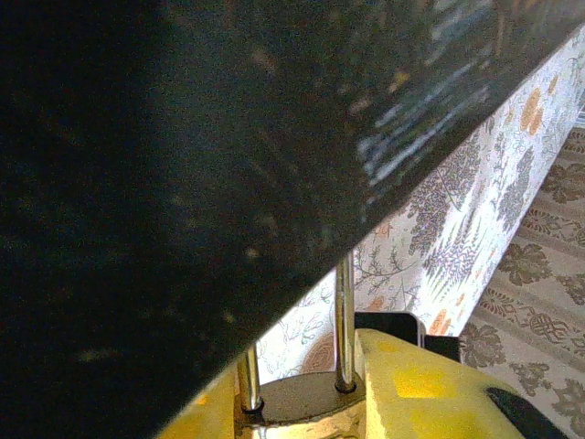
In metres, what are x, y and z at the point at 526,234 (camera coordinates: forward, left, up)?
(0.548, -0.359, -0.023)

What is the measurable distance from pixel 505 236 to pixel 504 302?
12.7cm

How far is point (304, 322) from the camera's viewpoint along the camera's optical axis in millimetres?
200

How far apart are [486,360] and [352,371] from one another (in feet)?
1.78

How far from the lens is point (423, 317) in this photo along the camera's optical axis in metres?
0.35

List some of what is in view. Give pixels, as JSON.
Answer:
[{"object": "box", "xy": [184, 165]}]

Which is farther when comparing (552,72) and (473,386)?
(552,72)

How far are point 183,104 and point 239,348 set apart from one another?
0.110 feet

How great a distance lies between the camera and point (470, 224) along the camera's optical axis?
0.34 meters

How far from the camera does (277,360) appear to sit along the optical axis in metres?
0.20

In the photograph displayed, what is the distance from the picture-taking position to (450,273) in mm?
359

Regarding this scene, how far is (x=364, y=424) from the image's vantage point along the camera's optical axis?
3.01 inches

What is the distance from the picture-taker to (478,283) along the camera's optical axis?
1.519 feet

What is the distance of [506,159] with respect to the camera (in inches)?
13.68

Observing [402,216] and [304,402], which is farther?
[402,216]

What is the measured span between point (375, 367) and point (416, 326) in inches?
4.95

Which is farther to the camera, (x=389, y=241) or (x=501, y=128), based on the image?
(x=501, y=128)

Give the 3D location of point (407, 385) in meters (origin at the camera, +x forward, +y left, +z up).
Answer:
(0.069, -0.022, -0.032)
